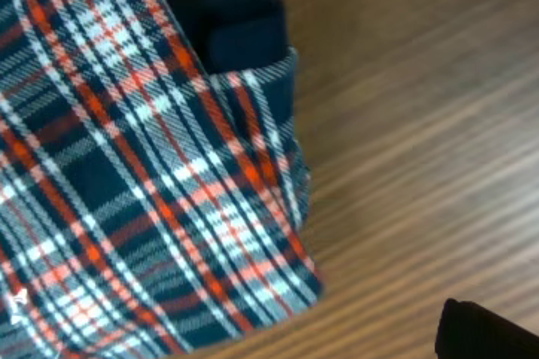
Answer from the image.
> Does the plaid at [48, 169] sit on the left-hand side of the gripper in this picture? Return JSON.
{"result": true}
